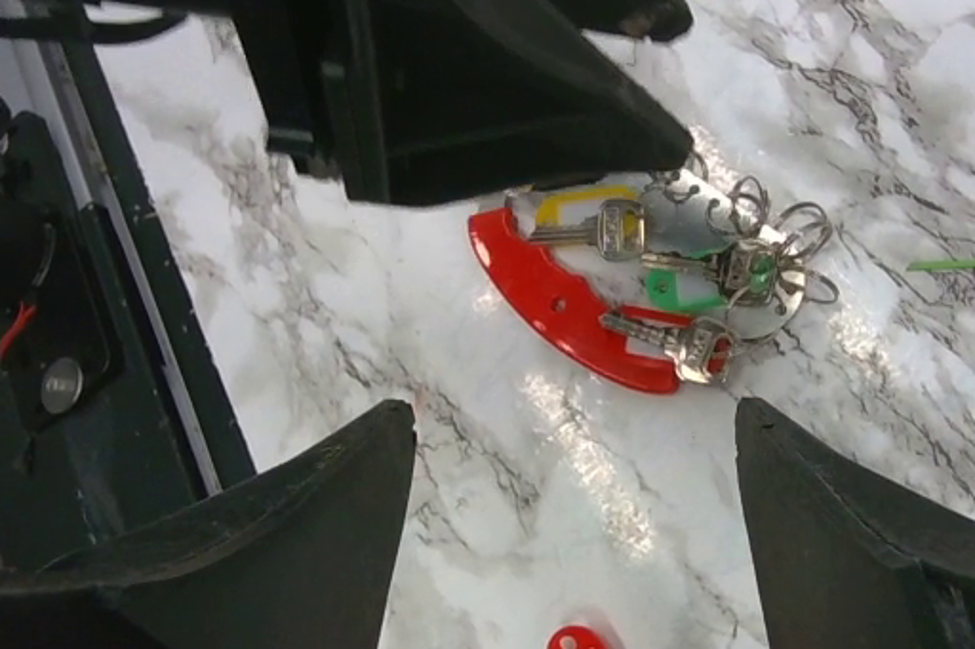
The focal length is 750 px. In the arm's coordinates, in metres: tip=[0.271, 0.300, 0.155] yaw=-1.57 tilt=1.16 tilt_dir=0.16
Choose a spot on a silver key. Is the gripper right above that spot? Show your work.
Silver key: at (616, 229)
Where the gripper would land: (711, 462)
Error right in the image: about -0.032 m
Error up in the image: about 0.092 m
Image right, in the arm's axes = (cos(yaw), sin(yaw)) = (cos(-1.57), sin(-1.57)) = (0.001, -1.000)
Image up, in the arm's axes = (-sin(yaw), cos(yaw)) = (1.000, 0.001)
Move = error right * image right + error up * image up = -0.032 * (0.001, -1.000) + 0.092 * (1.000, 0.001) = (0.092, 0.032) m
New position = tip + move = (0.271, 0.300) + (0.092, 0.032) = (0.363, 0.332) m
Length of the move = sqrt(0.092^2 + 0.032^2) = 0.097 m
Lined up (within 0.02 m)? 0.097 >= 0.02, so no
